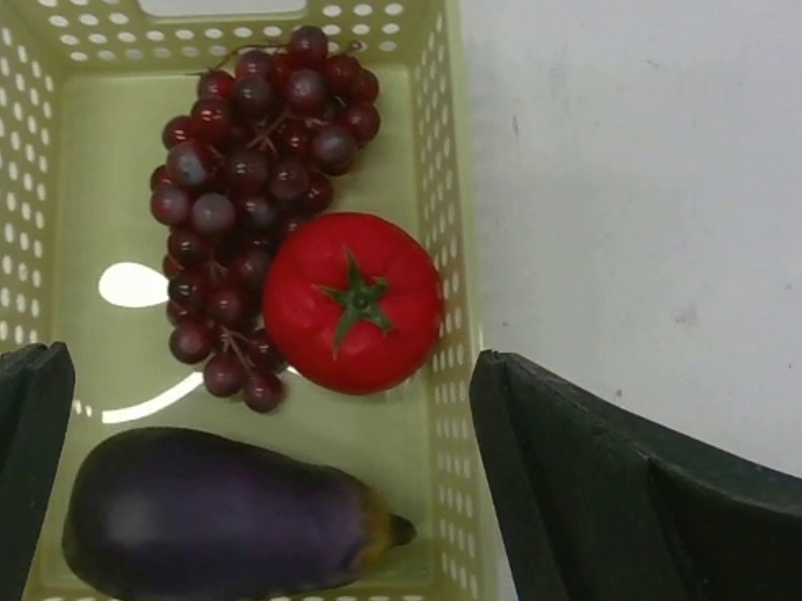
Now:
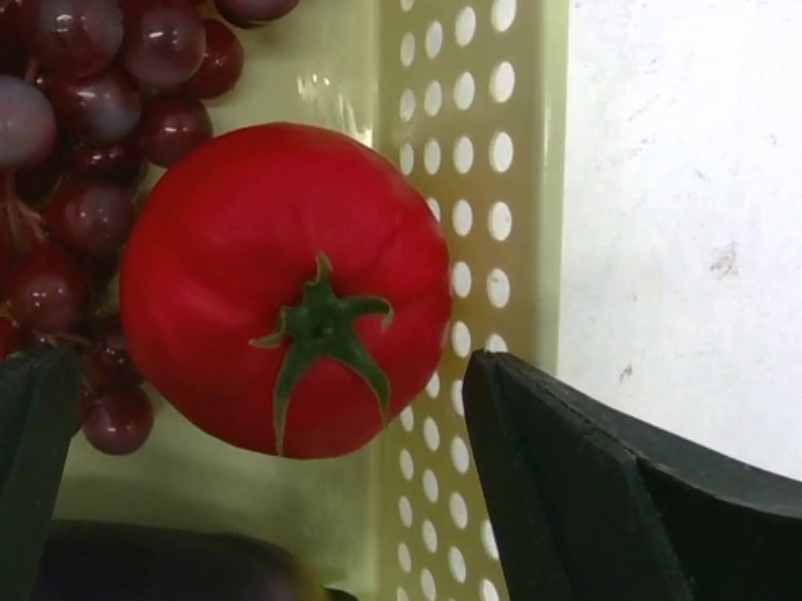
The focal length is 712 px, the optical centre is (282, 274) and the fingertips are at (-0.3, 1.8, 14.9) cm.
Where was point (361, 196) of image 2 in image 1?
[375, 235]
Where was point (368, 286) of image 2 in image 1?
[381, 277]
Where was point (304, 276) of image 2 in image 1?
[349, 273]
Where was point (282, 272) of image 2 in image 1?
[338, 272]
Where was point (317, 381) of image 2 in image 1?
[358, 334]
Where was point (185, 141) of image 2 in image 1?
[299, 229]
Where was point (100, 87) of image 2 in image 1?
[257, 201]
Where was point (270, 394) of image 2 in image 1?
[332, 339]
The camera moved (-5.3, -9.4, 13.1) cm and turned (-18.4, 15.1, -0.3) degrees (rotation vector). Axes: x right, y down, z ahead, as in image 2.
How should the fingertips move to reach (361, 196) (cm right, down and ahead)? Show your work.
In image 1: (375, 235)
Lens distortion: small
Corrected for the turn = (375, 235) rotated by (18.4, -15.1, 0.3) degrees = (185, -8)
Shift in y = -8 - 196 = -204 px
Pixels from centre = -8 - 274 = -282 px
Depth = (focal length · move down - pixels from centre · move ahead) / shift = (712 · (-9.4) - (-282) · 13.1) / (-204) = (-6692.8 - (-3694.2)) / (-204) = -2998.6 / (-204) = 14.7 cm
Right of the camera = (x - centre x) · depth / focal length = (361 - 282) · 14.7 / 712 = 1.6 cm
Down from the camera = (y - centre y) · depth / focal length = (196 - 274) · 14.7 / 712 = -1.6 cm
Offset = (right, down, depth) - fingertips = (1.6, -1.6, 14.7) - (-0.3, 1.8, 14.9) = (1.9, -3.4, -0.2) cm
Between the fingers? no
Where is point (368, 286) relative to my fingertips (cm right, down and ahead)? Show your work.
In image 1: (381, 277)
Lens distortion: small
Corrected for the turn = (381, 277) rotated by (18.4, -15.1, 0.3) degrees = (191, 39)
Shift in y = 39 - 286 = -247 px
Pixels from centre = 39 - 274 = -235 px
Depth = (focal length · move down - pixels from centre · move ahead) / shift = (712 · (-9.4) - (-235) · 13.1) / (-247) = (-6692.8 - (-3078.5)) / (-247) = -3614.3 / (-247) = 14.6 cm
Right of the camera = (x - centre x) · depth / focal length = (368 - 282) · 14.6 / 712 = 1.8 cm
Down from the camera = (y - centre y) · depth / focal length = (286 - 274) · 14.6 / 712 = 0.2 cm
Offset = (right, down, depth) - fingertips = (1.8, 0.2, 14.6) - (-0.3, 1.8, 14.9) = (2.1, -1.6, -0.3) cm
Between the fingers? maybe
